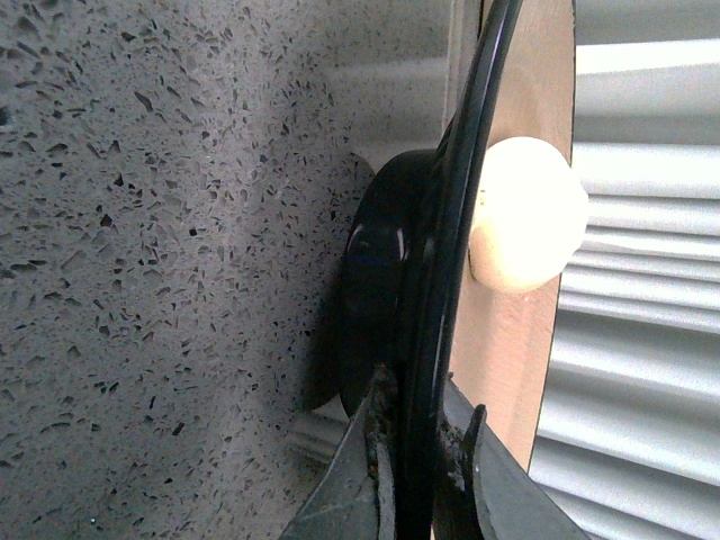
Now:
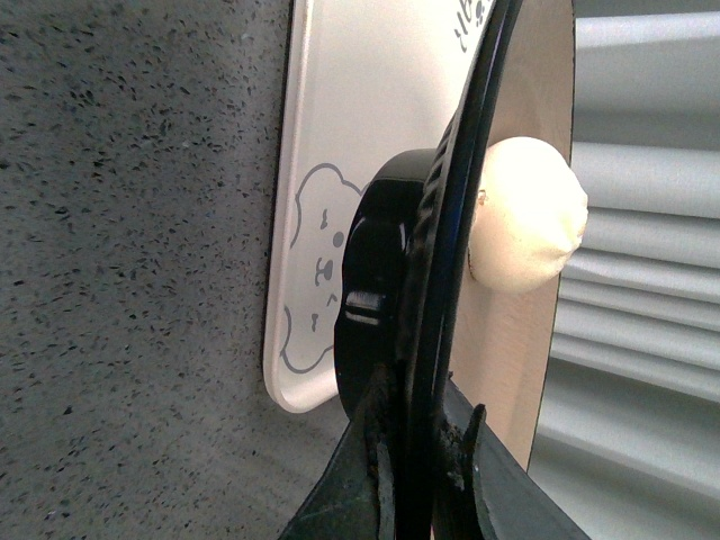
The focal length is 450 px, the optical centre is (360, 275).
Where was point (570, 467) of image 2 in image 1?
[609, 397]
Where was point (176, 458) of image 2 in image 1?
hidden
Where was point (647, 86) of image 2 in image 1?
[657, 98]
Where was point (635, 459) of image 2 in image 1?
[663, 383]
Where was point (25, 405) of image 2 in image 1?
hidden
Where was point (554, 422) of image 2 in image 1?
[597, 363]
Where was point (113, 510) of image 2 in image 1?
hidden
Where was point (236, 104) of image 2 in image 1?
hidden
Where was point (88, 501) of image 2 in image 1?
hidden
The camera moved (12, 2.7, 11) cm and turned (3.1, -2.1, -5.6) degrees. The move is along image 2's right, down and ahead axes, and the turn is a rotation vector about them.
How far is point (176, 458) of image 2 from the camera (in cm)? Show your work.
Match in image 1: hidden, so can't triangulate
Depth by eye ≈ 18.1 cm
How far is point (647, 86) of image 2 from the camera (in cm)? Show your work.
Match in image 1: (657, 98)
Lens distortion: small
With the camera's turn undone = (657, 98) rotated by (-3.1, 2.1, 5.6) degrees = (691, 152)
Disparity in y = 152 - 86 = 66 px
Pixels from centre = 152 - 275 = -123 px
Depth = (focal length · move down - pixels from centre · move ahead) / disparity = (450 · 2.7 - (-123) · 11) / 66 = (1215 - (-1353)) / 66 = 2568 / 66 = 38.9 cm
